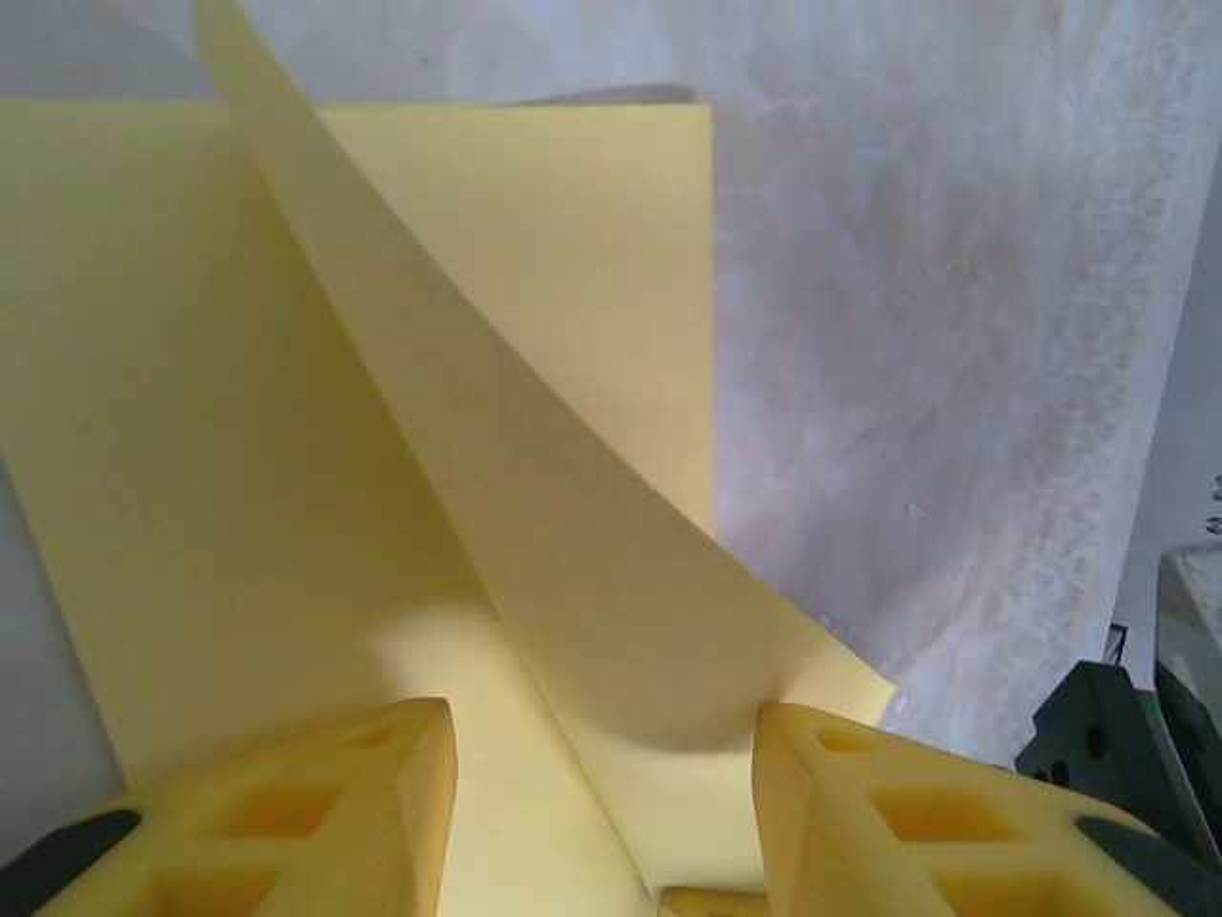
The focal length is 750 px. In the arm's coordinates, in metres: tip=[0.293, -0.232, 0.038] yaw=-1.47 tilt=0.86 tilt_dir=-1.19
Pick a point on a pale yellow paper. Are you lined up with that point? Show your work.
Pale yellow paper: pixel (655, 644)
Where the gripper would land if it went straight down: (578, 724)
Error right in the image ≈ 0.004 m
Error up in the image ≈ 0.014 m
Image right, in the arm's axes = (cos(yaw), sin(yaw)) = (cos(-1.47), sin(-1.47)) = (0.101, -0.995)
Image up, in the arm's axes = (-sin(yaw), cos(yaw)) = (0.995, 0.101)
Move = error right × image right + error up × image up = 0.004 × (0.101, -0.995) + 0.014 × (0.995, 0.101) = (0.014, -0.003) m
Target = tip + move = (0.293, -0.232) + (0.014, -0.003) = (0.307, -0.235) m
Length of the move = √(0.014² + (-0.003)²) = 0.014 m
Lined up (within 0.02 m)? 0.014 < 0.02, so yes
